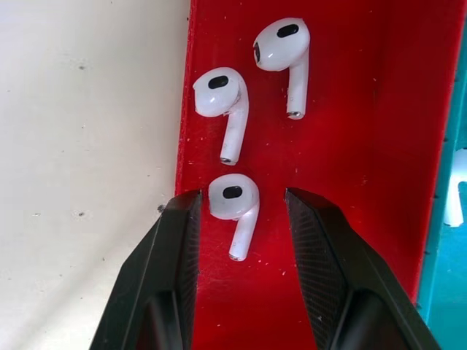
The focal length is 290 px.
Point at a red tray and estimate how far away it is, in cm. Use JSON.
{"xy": [363, 149], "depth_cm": 11.8}
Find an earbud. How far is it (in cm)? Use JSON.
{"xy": [281, 47], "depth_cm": 10.1}
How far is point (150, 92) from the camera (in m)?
0.122
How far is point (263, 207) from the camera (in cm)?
12.2
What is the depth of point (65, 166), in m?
0.124
